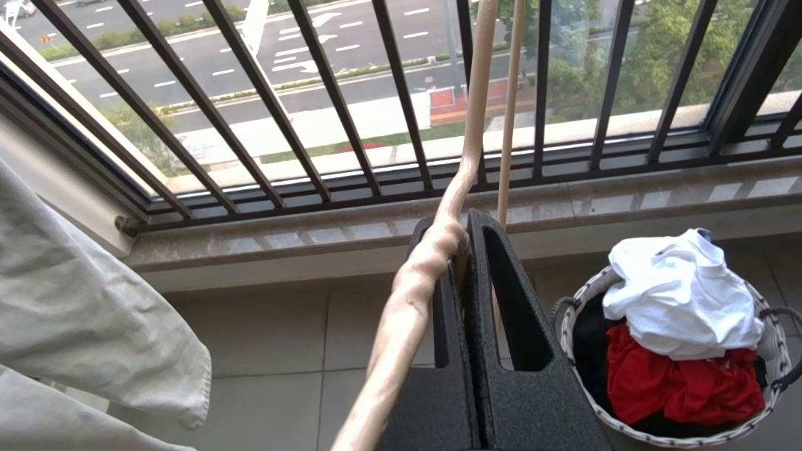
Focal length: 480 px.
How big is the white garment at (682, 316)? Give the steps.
Actual size ≈ 24.1 cm
Edge pixels: (671, 237), (689, 359)
Apparent size = √((689 − 671)² + (359 − 237)²) = 123 px
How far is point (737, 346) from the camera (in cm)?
81.6
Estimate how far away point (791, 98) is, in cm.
104.5
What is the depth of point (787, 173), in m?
1.12
